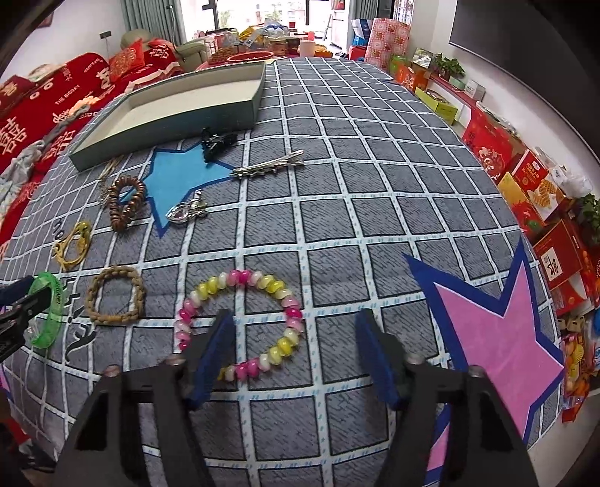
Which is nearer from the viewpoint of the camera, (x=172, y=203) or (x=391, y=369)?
(x=391, y=369)

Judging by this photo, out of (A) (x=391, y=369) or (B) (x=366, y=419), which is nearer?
(A) (x=391, y=369)

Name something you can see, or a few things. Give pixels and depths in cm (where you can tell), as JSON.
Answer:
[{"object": "tan braided bracelet", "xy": [114, 296]}, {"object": "silver hair clip", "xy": [268, 165], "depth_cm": 17.9}, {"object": "black clip", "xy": [215, 142], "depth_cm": 18.6}]

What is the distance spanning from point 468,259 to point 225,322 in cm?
17.5

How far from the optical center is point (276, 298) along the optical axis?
0.424ft

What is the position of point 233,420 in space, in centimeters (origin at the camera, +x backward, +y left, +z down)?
(-9.5, 3.2, 8.6)

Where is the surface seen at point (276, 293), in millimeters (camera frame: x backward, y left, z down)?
(-129, 9, 21)

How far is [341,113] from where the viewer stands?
0.240m

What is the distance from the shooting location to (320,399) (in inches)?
4.00

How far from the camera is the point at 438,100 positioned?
1231 mm

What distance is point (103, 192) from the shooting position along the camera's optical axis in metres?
0.180

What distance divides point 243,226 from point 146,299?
0.084 m

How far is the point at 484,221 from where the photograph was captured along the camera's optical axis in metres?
0.160

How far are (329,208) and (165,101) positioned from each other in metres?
0.371

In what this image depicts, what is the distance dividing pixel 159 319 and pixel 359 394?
12.3 centimetres

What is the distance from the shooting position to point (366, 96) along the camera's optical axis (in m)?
0.278

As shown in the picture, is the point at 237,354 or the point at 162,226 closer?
the point at 237,354

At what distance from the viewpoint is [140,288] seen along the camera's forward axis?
0.413ft
